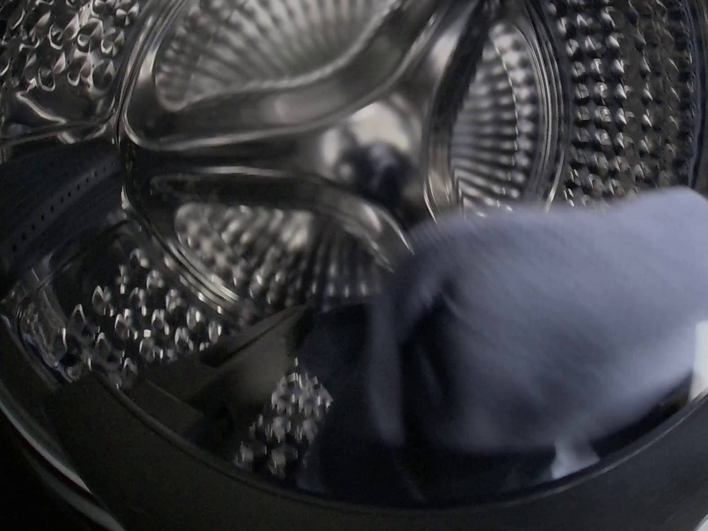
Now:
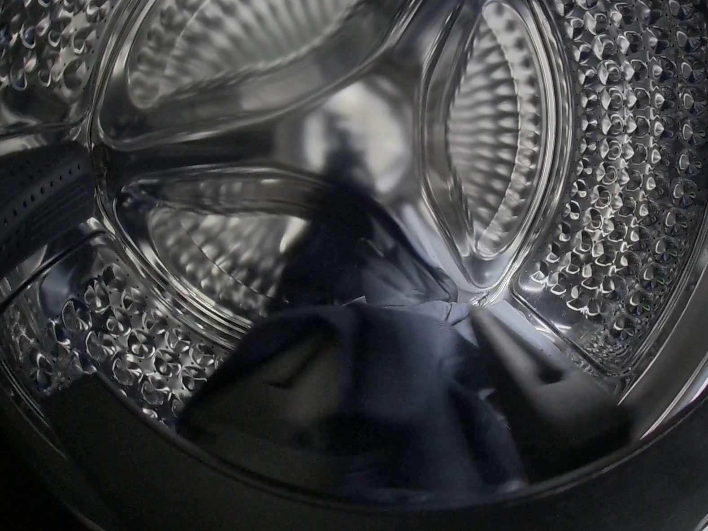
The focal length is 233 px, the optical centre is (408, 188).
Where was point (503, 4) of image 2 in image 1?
[509, 25]
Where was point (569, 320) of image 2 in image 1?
hidden
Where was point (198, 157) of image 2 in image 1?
[224, 159]
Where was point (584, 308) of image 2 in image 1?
hidden
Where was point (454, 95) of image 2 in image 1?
[460, 112]
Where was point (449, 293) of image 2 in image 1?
hidden
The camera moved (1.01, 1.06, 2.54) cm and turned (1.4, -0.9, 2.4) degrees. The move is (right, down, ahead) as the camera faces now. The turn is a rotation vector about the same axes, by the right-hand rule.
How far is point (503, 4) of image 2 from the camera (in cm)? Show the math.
In image 1: (509, 25)
Lens distortion: too large to triangulate
Depth by eye ~ 19.8 cm
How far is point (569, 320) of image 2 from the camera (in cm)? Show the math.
In image 1: hidden, so can't triangulate
Depth by eye ~ 20.4 cm
